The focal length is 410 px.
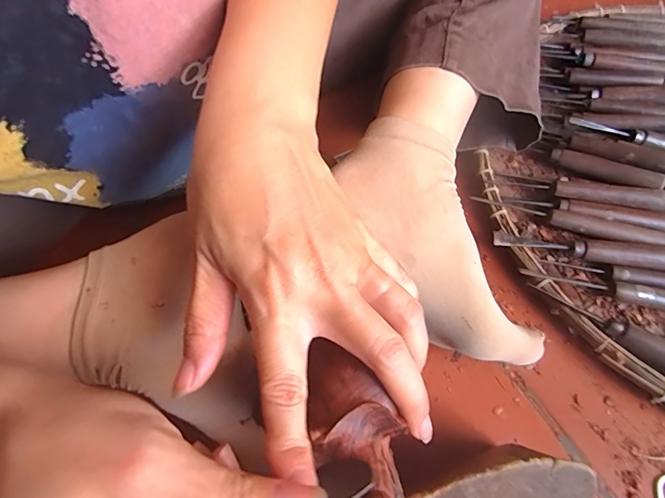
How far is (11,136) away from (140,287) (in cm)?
10.4

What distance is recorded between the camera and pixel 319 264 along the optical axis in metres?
0.172

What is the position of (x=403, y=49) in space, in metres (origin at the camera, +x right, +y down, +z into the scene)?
(0.062, -0.172, 0.349)

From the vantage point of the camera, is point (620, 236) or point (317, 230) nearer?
point (317, 230)

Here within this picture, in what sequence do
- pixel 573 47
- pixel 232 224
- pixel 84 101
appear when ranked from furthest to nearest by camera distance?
pixel 573 47 → pixel 84 101 → pixel 232 224

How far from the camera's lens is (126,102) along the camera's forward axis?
0.771 feet

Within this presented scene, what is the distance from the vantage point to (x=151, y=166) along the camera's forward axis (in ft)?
0.976

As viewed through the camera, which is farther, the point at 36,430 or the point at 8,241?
the point at 8,241

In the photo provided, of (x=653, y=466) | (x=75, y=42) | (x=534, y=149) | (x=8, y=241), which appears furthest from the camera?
(x=534, y=149)

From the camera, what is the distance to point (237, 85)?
183 mm

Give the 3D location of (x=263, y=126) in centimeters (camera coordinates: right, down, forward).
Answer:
(-2.9, -5.3, 17.8)

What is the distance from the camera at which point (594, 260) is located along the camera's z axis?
1.165ft

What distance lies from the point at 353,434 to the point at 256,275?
80 millimetres

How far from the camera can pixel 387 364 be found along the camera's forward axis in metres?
0.167

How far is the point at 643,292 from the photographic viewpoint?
33.0cm

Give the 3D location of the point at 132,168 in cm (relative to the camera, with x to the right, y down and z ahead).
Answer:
(-13.4, -5.5, 28.9)

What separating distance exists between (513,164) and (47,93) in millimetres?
399

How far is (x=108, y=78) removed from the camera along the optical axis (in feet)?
0.726

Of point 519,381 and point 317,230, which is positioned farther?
point 519,381

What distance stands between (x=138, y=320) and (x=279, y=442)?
0.398ft

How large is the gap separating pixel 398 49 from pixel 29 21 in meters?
0.264

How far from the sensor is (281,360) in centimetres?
16.7

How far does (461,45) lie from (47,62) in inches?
10.95
